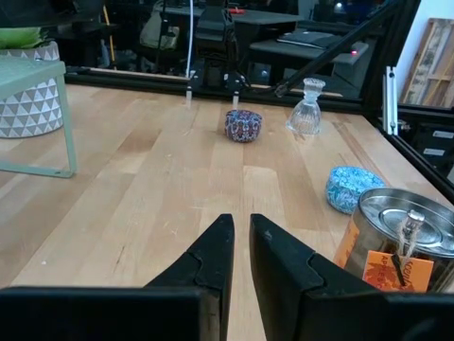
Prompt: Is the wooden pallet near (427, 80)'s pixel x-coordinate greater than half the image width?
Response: yes

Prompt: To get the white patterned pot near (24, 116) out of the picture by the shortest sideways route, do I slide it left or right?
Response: left

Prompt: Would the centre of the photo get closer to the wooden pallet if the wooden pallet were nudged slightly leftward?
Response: yes

